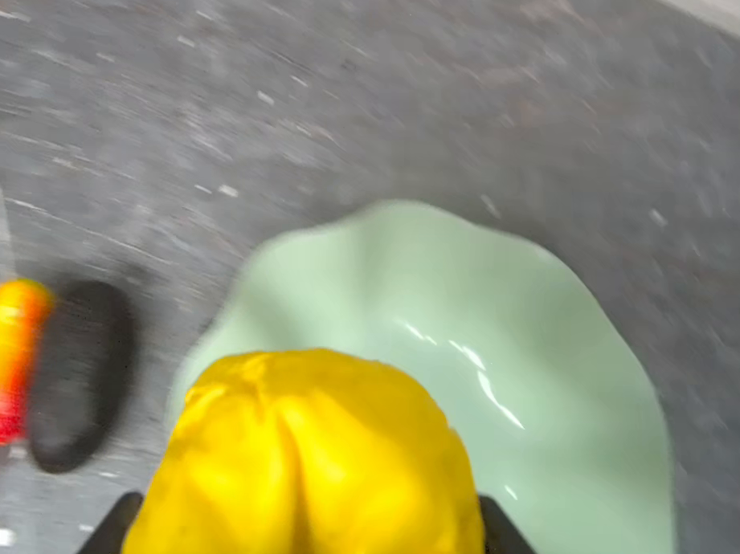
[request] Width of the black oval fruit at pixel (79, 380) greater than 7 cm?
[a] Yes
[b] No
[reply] b
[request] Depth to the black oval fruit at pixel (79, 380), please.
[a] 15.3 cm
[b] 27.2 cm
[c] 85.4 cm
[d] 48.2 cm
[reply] b
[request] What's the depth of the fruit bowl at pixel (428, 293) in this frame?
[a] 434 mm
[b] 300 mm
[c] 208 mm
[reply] b
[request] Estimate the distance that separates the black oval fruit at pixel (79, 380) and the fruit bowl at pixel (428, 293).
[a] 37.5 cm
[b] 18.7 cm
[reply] b
